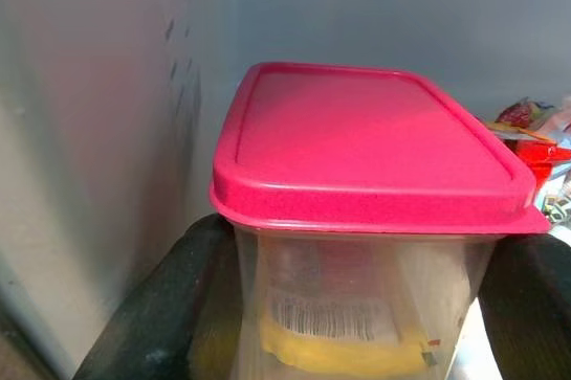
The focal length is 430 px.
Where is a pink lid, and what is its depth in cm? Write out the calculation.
Position in the image: (334, 149)
Endpoints: (218, 143), (515, 156)
Size in the image = √((515 − 218)² + (156 − 143)²) = 297 px
Physical size ≈ 6.5 cm
Distance = focal length × physical size / size in the image = 430 × 6.5 / 297 = 9.4 cm
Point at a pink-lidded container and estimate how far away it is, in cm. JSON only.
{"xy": [370, 198], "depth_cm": 7.6}
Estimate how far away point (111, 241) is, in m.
0.07
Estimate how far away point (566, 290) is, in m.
0.07
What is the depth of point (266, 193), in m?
0.07
